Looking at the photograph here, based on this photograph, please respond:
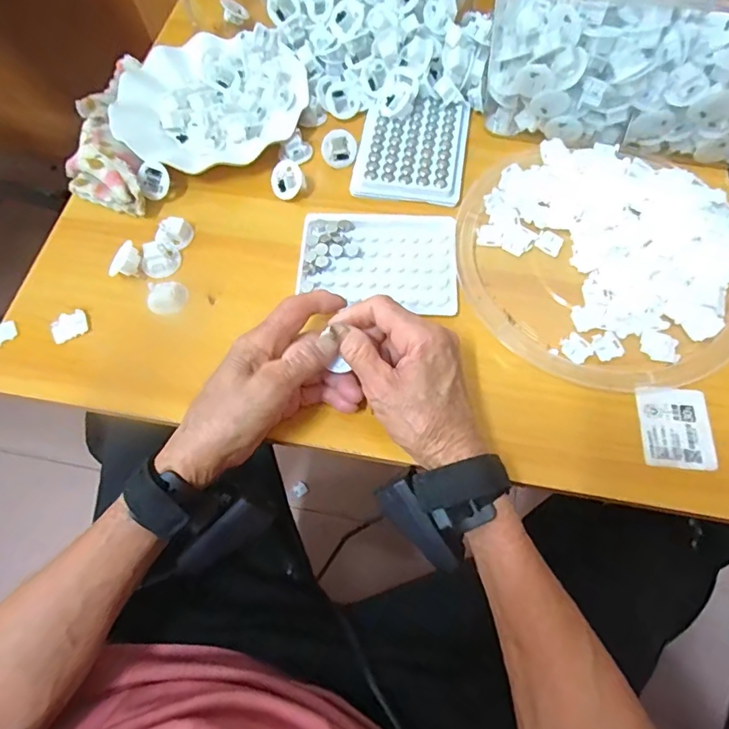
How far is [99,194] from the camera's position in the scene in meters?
0.43

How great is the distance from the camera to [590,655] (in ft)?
0.81

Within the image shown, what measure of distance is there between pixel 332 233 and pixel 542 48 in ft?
0.71

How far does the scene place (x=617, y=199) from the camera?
15.97 inches

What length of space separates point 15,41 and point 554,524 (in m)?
1.22

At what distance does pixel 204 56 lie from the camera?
18.01 inches

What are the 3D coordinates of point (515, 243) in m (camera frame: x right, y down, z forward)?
(0.125, -0.101, 0.404)

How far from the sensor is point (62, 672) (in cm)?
27.5

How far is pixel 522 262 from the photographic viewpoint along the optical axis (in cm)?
39.9

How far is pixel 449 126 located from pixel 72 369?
39.0 centimetres

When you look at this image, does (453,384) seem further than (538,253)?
No

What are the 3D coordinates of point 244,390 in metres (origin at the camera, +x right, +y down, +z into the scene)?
(-0.074, 0.016, 0.299)

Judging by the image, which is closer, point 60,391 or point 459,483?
point 459,483

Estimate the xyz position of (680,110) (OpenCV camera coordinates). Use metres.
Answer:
(0.253, -0.203, 0.387)

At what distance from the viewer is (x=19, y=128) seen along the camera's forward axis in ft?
3.36

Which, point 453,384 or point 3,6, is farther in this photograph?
point 3,6

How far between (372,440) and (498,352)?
0.389 feet

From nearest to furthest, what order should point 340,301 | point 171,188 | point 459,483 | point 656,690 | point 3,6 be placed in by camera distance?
point 459,483
point 340,301
point 171,188
point 656,690
point 3,6

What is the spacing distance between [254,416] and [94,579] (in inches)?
5.04

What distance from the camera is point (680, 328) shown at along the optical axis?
366 millimetres

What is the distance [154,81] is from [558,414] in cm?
46.3

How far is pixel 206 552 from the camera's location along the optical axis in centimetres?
33.0

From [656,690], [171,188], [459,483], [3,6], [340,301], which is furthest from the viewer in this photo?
[3,6]
